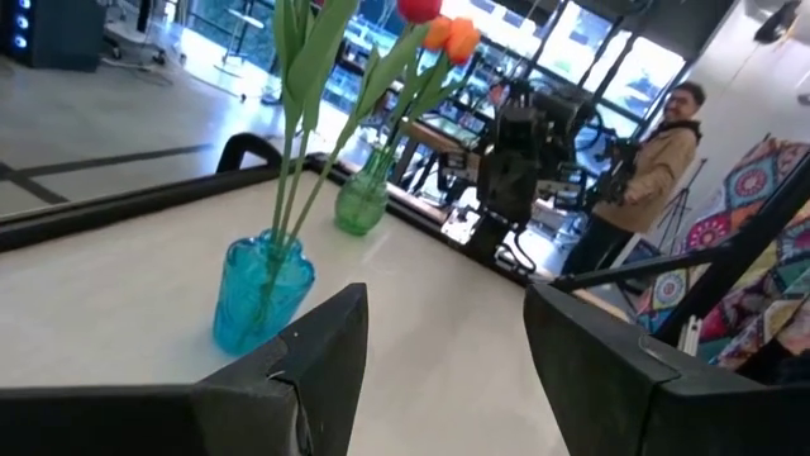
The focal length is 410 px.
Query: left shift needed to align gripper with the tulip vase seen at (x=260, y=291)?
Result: Yes.
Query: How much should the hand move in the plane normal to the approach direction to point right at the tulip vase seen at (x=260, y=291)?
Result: 12.1 centimeters left, 8.9 centimeters down.
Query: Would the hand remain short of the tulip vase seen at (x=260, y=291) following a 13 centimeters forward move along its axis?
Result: Yes.
